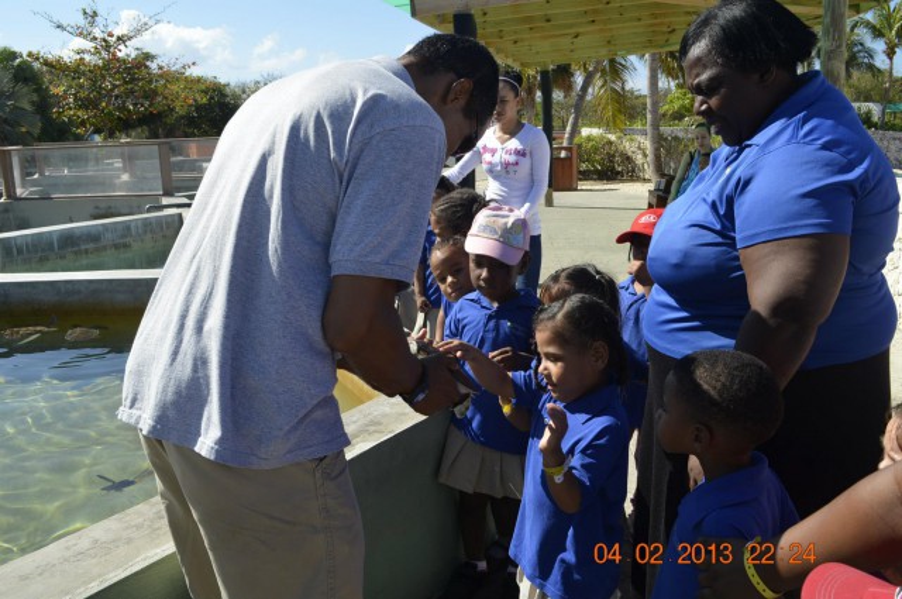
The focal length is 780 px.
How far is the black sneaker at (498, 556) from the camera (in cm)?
316.4
